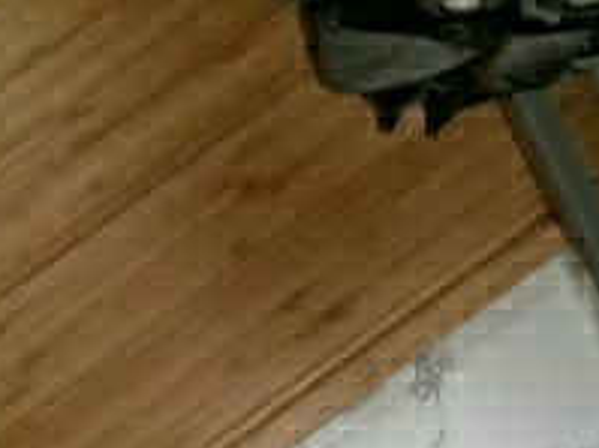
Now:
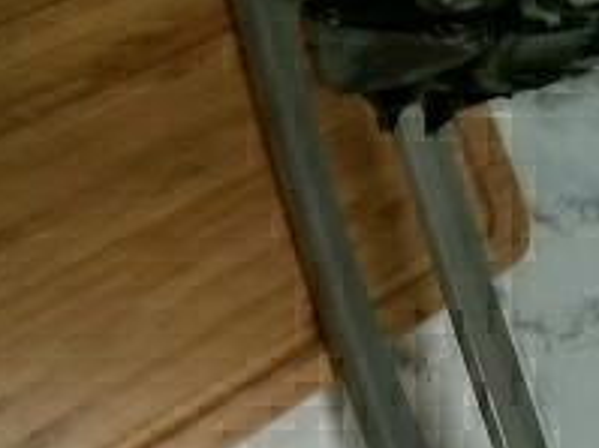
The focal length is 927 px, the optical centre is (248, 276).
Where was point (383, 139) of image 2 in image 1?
hidden
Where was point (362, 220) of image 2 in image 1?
[579, 110]
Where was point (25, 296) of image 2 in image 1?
[309, 213]
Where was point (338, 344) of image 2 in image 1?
[566, 220]
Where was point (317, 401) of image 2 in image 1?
[560, 258]
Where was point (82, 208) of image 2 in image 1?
[342, 143]
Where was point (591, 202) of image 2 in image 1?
out of view
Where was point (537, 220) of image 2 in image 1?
out of view
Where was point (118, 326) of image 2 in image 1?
[380, 226]
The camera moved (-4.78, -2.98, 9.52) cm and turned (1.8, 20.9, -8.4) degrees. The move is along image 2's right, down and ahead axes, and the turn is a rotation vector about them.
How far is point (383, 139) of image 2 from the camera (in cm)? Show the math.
Same point in image 1: hidden, so can't triangulate
Estimated depth ≈ 36.9 cm
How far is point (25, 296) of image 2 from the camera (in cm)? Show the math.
Same point in image 1: (309, 213)
Lens distortion: small
Corrected for the turn = (309, 213) rotated by (-1.8, -20.9, 8.4) degrees = (-29, 225)
Parallax in y = 225 - 296 = -71 px
Pixels from centre = 225 - 276 = -51 px
Depth = (focal length * move down - pixels from centre * move ahead) / parallax = (927 * (-2.98) - (-51) * 9.52) / (-71) = (-2762.46 - (-485.52)) / (-71) = -2276.94 / (-71) = 32.1 cm
